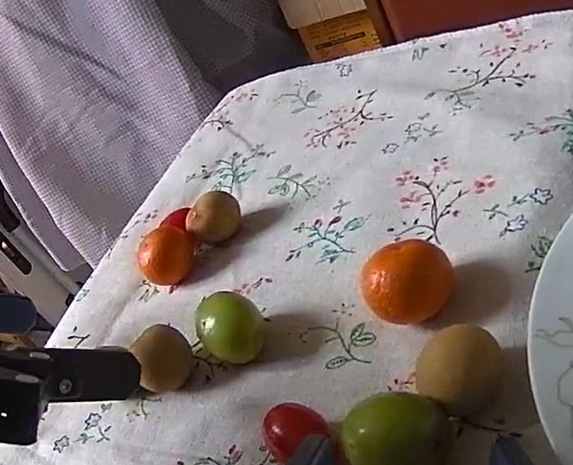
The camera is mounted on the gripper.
- how far is the surface at 496,285 from the surface at 24,115 in real life
- Roughly 0.553 m in a straight line.
- how far is the surface at 322,134 from the surface at 122,125 in real life
- Roughly 0.315 m in a straight line.
- how far is the surface at 18,150 from the surface at 378,83 in real life
- Roughly 0.423 m in a straight line.
- Please report the distance between the lens and the surface at 24,115.
- 0.622 m from the camera.
- Quick one: depth of the surface at 378,83?
- 0.385 m.
- Give me the range from the camera to the surface at 222,236.
- Its depth is about 0.325 m.
